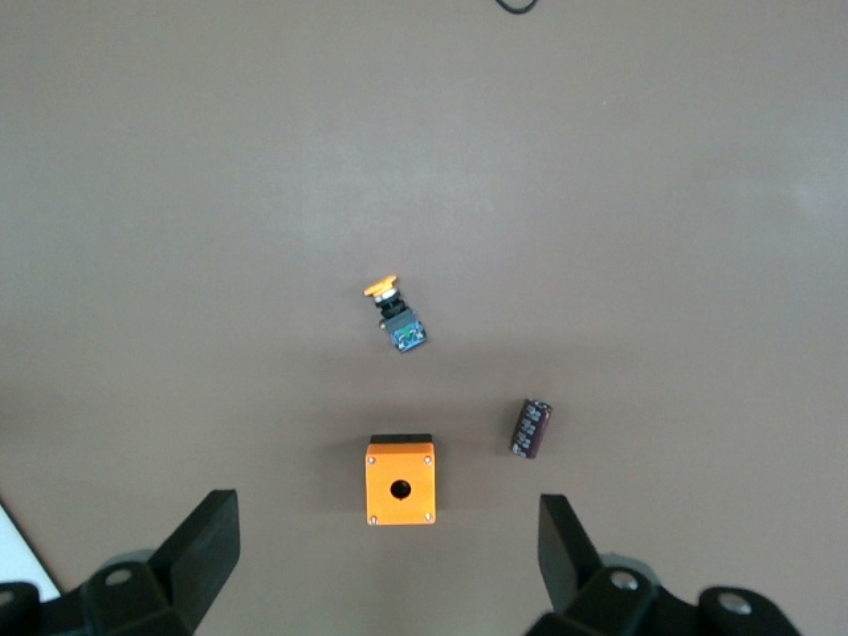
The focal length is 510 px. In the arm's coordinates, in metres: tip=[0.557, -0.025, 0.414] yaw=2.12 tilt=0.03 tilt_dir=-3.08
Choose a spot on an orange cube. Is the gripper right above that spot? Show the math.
Orange cube: at (399, 484)
Going straight down, the gripper lands at: (407, 344)
Gap right in the picture ≈ -0.011 m
Gap up in the picture ≈ -0.146 m
Picture right, in the arm's axes = (cos(yaw), sin(yaw)) = (cos(2.12), sin(2.12)) = (-0.522, 0.853)
Picture up, in the arm's axes = (-sin(yaw), cos(yaw)) = (-0.853, -0.522)
Move = gap right · picture right + gap up · picture up = -0.011 · (-0.522, 0.853) + (-0.146) · (-0.853, -0.522) = (0.130, 0.067) m
New position = tip + move = (0.557, -0.025) + (0.130, 0.067) = (0.687, 0.042) m
Distance to move = √(0.130² + 0.067²) = 0.146 m
Lined up (within 0.02 m)? 0.146 ≥ 0.02, so no
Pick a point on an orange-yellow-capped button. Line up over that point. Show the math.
Orange-yellow-capped button: at (398, 316)
Going straight down, the gripper lands at: (407, 344)
Gap right in the picture ≈ -0.010 m
Gap up in the picture ≈ 0.032 m
Picture right, in the arm's axes = (cos(yaw), sin(yaw)) = (cos(2.12), sin(2.12)) = (-0.522, 0.853)
Picture up, in the arm's axes = (-sin(yaw), cos(yaw)) = (-0.853, -0.522)
Move = gap right · picture right + gap up · picture up = -0.010 · (-0.522, 0.853) + 0.032 · (-0.853, -0.522) = (-0.022, -0.025) m
New position = tip + move = (0.557, -0.025) + (-0.022, -0.025) = (0.535, -0.050) m
Distance to move = √((-0.022)² + (-0.025)²) = 0.033 m
Lined up to begin with (within 0.02 m)? 0.033 ≥ 0.02, so no
